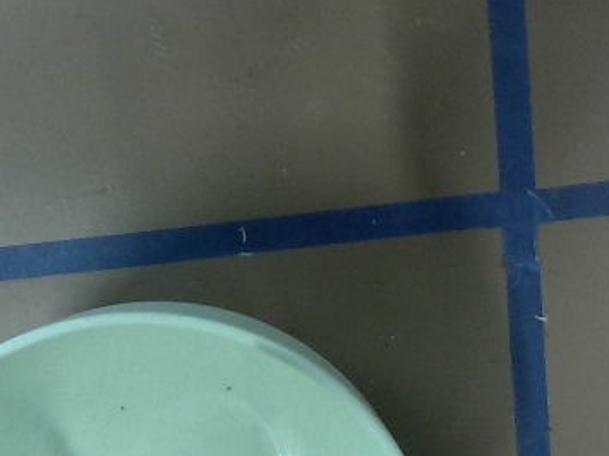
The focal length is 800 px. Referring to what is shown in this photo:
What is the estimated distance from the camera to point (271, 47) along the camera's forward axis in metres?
0.217

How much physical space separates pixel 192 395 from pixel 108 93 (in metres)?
0.090

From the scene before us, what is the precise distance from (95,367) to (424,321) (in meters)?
0.096

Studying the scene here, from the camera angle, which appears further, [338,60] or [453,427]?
[453,427]

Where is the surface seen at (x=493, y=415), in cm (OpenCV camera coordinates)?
(5.7, 5.6, 23.9)

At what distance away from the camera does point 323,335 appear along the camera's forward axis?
23.5cm

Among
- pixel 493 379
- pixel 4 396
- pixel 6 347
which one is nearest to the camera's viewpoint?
pixel 6 347

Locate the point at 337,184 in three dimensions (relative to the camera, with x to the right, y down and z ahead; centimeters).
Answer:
(0.9, -1.2, 22.5)

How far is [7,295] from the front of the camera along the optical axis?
236mm

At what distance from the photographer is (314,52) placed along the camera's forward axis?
217mm

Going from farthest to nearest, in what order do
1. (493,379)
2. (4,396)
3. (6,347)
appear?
1. (493,379)
2. (4,396)
3. (6,347)

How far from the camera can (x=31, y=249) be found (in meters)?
0.232

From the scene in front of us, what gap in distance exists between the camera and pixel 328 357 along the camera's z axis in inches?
9.32

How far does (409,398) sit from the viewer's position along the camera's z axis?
0.239 meters

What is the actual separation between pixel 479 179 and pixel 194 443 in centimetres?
11.4

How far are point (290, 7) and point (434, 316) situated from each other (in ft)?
0.317

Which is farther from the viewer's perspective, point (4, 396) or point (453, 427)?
point (453, 427)

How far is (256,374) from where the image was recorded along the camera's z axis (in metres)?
0.227

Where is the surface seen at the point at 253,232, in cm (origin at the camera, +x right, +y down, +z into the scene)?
(-1.5, 0.1, 22.9)

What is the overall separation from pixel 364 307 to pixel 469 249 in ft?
0.113

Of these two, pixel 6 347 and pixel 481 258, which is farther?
pixel 481 258

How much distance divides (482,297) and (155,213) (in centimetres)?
9.7

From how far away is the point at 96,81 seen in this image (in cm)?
22.0
